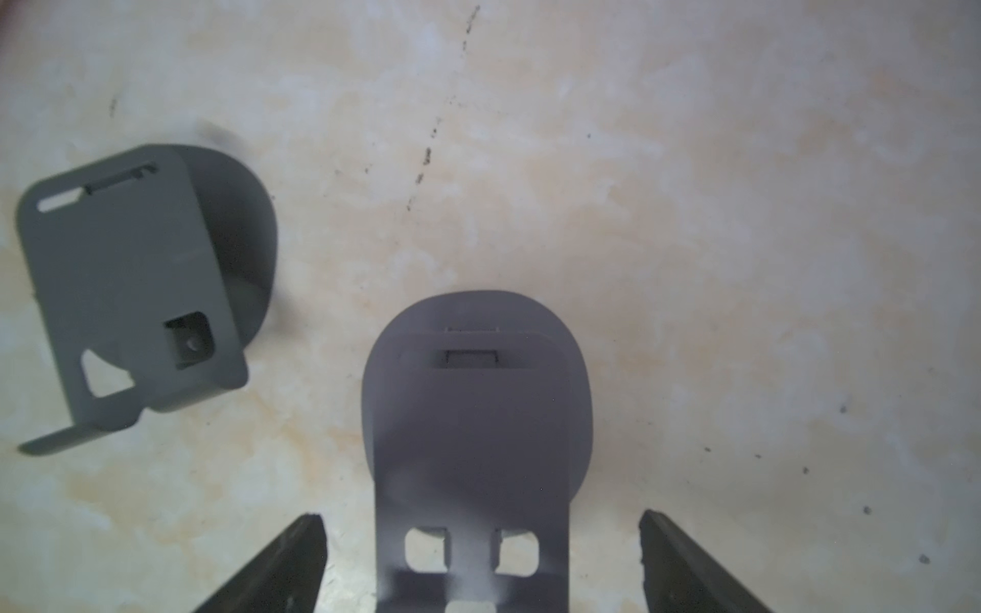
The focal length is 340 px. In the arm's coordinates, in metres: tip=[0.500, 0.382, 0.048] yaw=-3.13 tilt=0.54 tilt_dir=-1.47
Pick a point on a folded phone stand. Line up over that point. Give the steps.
Folded phone stand: at (473, 425)
Going straight down, the gripper lands at: (487, 509)
Error right in the picture ≈ -0.004 m
Error up in the picture ≈ 0.023 m
Picture right, in the arm's axes = (cos(yaw), sin(yaw)) = (cos(-3.13), sin(-3.13)) = (-1.000, -0.012)
Picture up, in the arm's axes = (-sin(yaw), cos(yaw)) = (0.012, -1.000)
Move = error right × picture right + error up × picture up = -0.004 × (-1.000, -0.012) + 0.023 × (0.012, -1.000) = (0.004, -0.023) m
New position = tip + move = (0.500, 0.382) + (0.004, -0.023) = (0.504, 0.359) m
Distance to move = √(0.004² + (-0.023)²) = 0.023 m
Lined up to begin with (within 0.02 m)? 0.023 ≥ 0.02, so no
